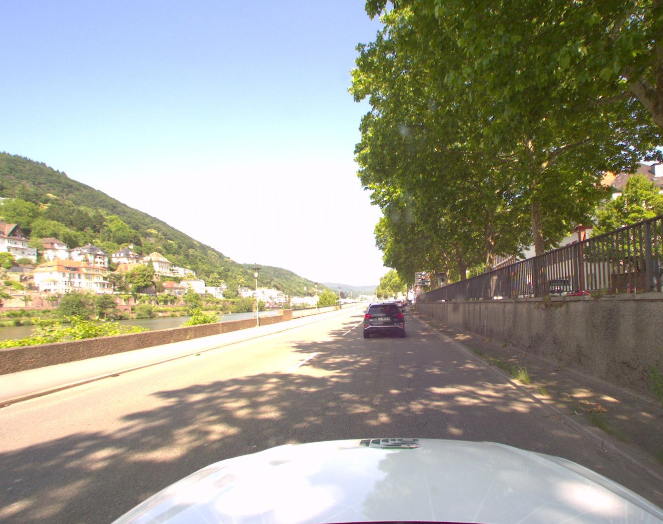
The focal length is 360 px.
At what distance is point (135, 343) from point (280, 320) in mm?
18079

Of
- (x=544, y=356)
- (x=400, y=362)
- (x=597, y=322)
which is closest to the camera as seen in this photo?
(x=597, y=322)

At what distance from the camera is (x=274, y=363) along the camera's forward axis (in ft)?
31.2

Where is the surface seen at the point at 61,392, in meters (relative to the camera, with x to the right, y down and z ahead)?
(-5.40, 2.65, 8.01)

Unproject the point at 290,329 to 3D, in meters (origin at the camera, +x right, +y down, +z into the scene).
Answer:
(-2.64, 4.49, 24.71)

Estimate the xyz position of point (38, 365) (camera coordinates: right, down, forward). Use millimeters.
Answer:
(-7969, 2868, 11066)

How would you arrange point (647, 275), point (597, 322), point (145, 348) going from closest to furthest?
point (647, 275) < point (597, 322) < point (145, 348)

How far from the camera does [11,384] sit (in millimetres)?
8751

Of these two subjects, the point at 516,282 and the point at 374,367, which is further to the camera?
the point at 516,282

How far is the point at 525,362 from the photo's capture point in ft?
24.0

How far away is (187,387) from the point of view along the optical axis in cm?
736

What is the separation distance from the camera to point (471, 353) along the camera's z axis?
9.30 meters

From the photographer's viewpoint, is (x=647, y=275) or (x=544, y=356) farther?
(x=544, y=356)

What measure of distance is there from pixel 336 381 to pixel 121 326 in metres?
13.4

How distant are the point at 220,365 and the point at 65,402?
10.8 feet

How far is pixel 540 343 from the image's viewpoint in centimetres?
755

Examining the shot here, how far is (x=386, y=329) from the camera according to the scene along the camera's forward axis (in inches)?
571

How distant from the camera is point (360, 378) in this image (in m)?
7.13

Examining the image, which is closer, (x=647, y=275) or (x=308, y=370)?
(x=647, y=275)

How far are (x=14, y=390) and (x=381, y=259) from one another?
38.9 m

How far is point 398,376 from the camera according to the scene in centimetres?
700

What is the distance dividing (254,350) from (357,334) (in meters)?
5.89

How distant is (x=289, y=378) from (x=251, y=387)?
0.84 metres
